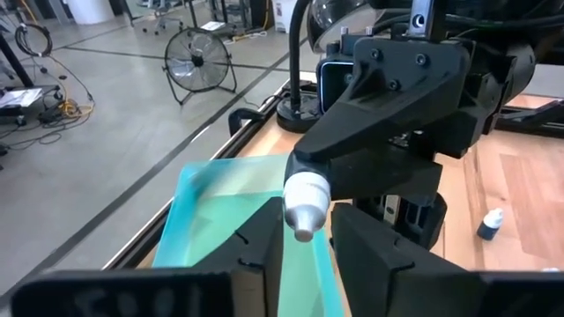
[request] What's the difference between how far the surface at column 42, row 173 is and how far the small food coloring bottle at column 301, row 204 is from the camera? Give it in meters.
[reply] The surface at column 42, row 173 is more remote from the camera than the small food coloring bottle at column 301, row 204 by 1.87 metres.
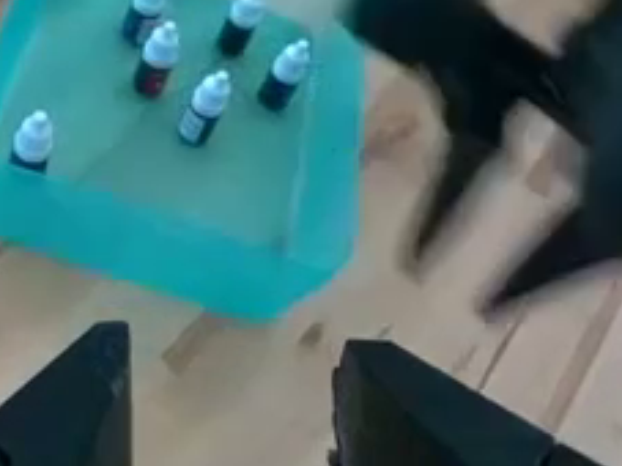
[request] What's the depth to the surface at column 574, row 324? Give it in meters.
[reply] Along the camera's viewing axis, the surface at column 574, row 324 is 0.48 metres out.
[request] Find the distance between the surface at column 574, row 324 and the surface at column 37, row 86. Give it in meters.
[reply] In the real scene, the surface at column 574, row 324 and the surface at column 37, row 86 are separated by 0.30 metres, point to point.
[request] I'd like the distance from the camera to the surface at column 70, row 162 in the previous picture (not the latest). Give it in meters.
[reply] Relative to the camera, the surface at column 70, row 162 in the previous picture (not the latest) sits at a depth of 2.05 metres.
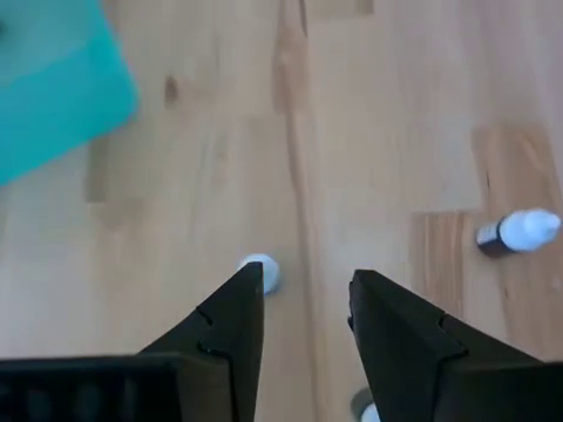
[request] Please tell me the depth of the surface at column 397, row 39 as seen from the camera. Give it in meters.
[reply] The picture puts the surface at column 397, row 39 at a depth of 0.23 metres.
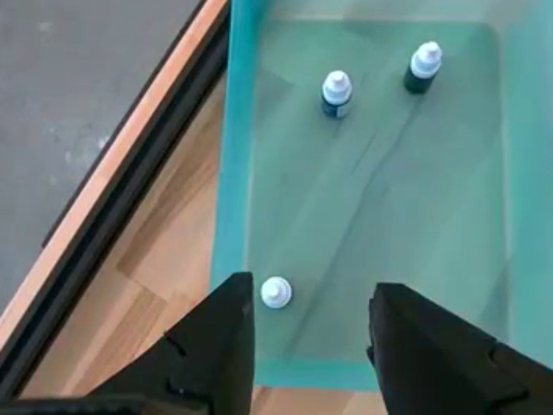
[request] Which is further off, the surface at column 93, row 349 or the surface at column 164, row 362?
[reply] For the surface at column 93, row 349 versus the surface at column 164, row 362, the deeper object is the surface at column 93, row 349.
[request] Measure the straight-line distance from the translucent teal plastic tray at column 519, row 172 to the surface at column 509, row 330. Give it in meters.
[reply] Measured in 3D, the distance from the translucent teal plastic tray at column 519, row 172 to the surface at column 509, row 330 is 0.10 metres.
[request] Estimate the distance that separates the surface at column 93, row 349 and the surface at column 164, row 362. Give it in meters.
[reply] As the crow flies, the surface at column 93, row 349 to the surface at column 164, row 362 is 0.30 metres.
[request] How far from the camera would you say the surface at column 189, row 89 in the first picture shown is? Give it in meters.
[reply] The range from the camera to the surface at column 189, row 89 in the first picture shown is 2.58 metres.
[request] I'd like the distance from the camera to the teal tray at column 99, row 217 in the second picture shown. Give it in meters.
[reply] Relative to the camera, the teal tray at column 99, row 217 in the second picture shown sits at a depth of 0.36 metres.
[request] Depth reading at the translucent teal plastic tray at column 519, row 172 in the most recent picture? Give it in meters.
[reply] Judging by eye, the translucent teal plastic tray at column 519, row 172 in the most recent picture is 0.33 metres from the camera.
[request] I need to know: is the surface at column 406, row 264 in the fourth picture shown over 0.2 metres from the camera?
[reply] Yes
